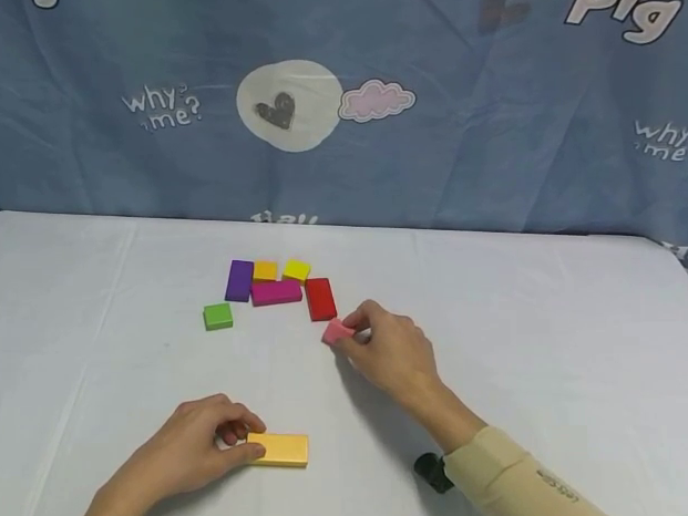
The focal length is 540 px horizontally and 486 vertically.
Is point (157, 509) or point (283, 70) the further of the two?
point (283, 70)

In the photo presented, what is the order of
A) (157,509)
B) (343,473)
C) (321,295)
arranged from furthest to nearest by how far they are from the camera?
(321,295) > (343,473) > (157,509)

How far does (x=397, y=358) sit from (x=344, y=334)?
10.4 centimetres

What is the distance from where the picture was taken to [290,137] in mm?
631

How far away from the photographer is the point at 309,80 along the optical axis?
57.2 cm

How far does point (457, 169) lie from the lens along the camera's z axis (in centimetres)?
72.5

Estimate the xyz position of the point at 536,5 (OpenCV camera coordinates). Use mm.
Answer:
(200, -294, 563)

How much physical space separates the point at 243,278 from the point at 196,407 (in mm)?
219

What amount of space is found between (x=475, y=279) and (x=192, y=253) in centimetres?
37.7

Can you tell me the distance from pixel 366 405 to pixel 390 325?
0.346 feet

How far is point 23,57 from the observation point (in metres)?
0.53

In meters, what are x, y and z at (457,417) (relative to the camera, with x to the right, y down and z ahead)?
(0.096, 0.152, 0.489)

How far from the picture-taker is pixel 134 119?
1.927 ft

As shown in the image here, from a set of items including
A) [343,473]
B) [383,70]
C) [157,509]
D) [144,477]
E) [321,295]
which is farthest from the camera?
[321,295]

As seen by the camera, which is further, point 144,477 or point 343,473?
point 343,473

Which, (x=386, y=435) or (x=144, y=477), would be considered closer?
(x=144, y=477)

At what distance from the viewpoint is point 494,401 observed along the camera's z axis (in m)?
0.62

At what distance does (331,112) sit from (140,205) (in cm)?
29.9

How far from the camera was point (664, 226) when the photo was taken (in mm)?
800

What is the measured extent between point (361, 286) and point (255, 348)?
164 millimetres

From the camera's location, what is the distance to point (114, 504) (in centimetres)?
40.7

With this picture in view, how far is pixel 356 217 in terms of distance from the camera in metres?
0.77

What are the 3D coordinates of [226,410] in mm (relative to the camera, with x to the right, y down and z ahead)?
(-108, 155, 495)
